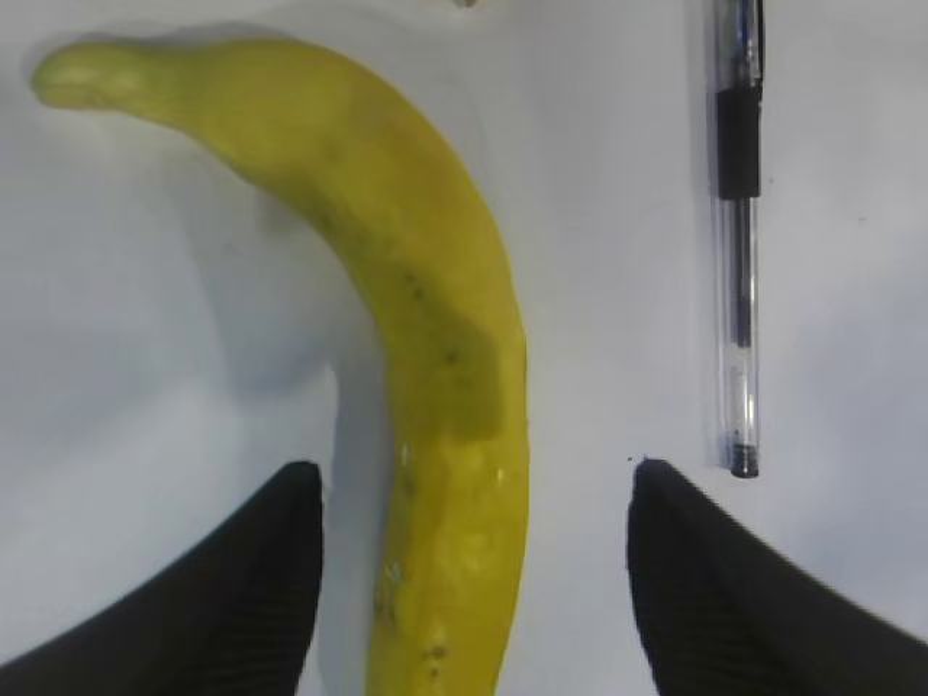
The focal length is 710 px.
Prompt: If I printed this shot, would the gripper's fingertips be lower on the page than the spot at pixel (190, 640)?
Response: no

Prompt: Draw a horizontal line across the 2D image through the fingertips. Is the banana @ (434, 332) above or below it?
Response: above

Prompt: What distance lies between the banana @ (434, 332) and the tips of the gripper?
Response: about 0.042 metres

